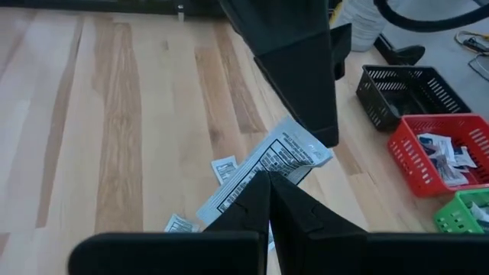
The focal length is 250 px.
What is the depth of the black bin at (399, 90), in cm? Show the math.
True span ≈ 15.6 cm
Edges: (360, 102), (445, 82)
Apparent span = √((445 - 360)² + (102 - 82)²) = 87 px
Depth = focal length · true span / apparent span = 250 · 15.6 / 87 = 44.8 cm
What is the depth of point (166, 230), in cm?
26.1
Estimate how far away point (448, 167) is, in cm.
34.2
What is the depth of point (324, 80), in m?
0.095
